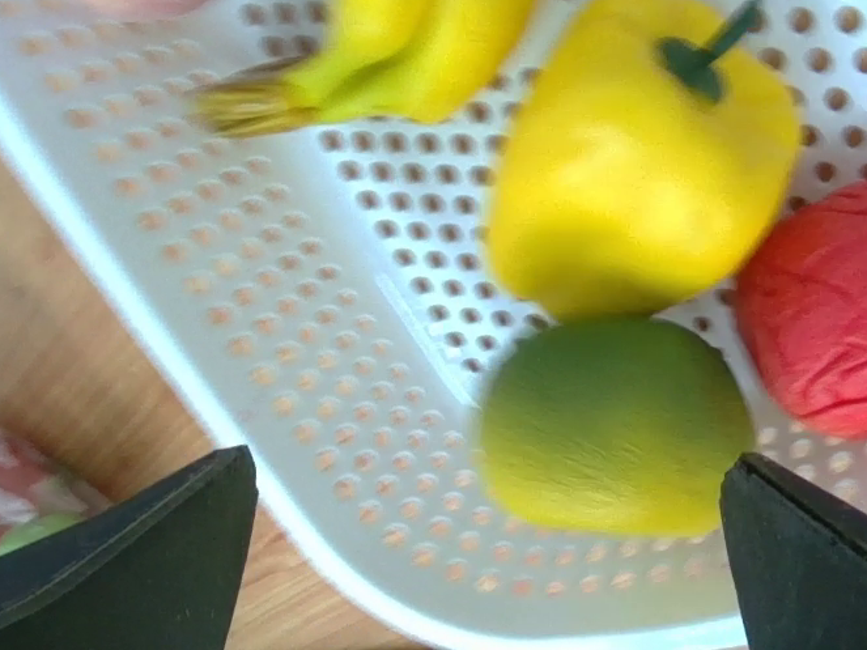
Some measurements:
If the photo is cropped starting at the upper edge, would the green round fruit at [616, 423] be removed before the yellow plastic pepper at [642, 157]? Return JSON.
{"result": "no"}
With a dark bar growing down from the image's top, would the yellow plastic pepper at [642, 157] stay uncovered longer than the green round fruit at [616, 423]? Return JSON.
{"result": "no"}
